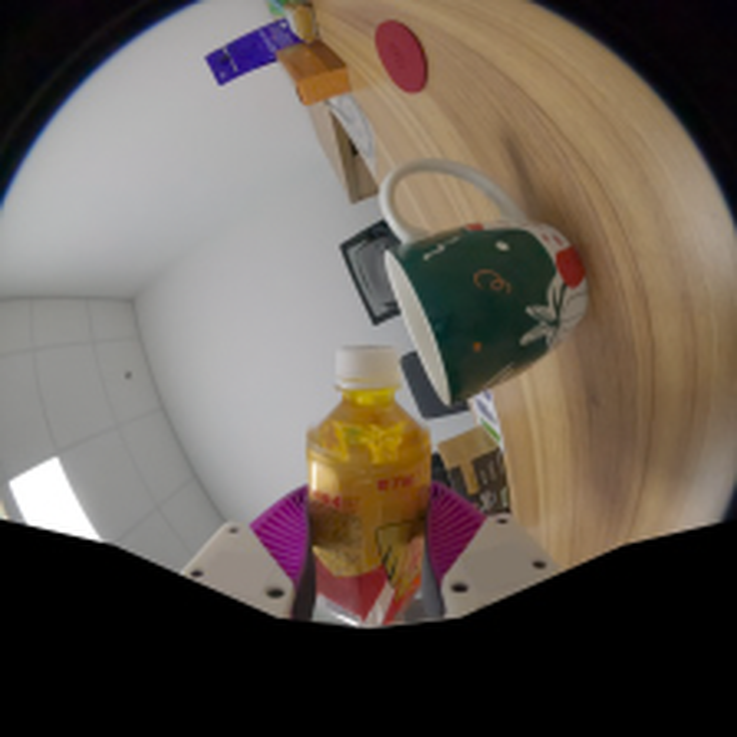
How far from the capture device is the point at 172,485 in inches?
59.29

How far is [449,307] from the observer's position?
0.102 m

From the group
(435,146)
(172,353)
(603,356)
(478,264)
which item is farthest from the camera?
(172,353)

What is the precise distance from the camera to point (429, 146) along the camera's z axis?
0.701 feet

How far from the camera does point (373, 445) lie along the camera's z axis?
104 mm

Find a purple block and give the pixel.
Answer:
[248,57]

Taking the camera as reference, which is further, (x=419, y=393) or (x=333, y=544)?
(x=419, y=393)

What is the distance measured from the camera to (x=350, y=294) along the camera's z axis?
60.93 inches

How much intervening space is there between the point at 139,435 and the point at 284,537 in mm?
2022

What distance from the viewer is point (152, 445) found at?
1479 millimetres

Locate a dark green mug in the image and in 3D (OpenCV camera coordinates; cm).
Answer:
(482, 304), at (4.3, -2.4, 10.2)

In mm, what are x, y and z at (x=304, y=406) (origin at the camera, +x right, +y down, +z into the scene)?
(-383, 229, 1632)

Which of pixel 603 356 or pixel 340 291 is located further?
pixel 340 291

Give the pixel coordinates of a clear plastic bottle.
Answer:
[363,488]

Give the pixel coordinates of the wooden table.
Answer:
[577,149]

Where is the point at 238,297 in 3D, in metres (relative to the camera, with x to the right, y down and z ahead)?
(-0.790, -0.414, 1.563)

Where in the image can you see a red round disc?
(403, 54)

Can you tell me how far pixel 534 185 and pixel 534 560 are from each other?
0.587 ft

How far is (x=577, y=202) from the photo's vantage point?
3.64 inches

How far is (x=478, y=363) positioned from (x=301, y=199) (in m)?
1.760

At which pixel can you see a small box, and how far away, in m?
[472, 465], 0.425 m

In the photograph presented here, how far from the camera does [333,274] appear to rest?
5.037 feet

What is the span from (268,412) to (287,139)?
154.6 centimetres
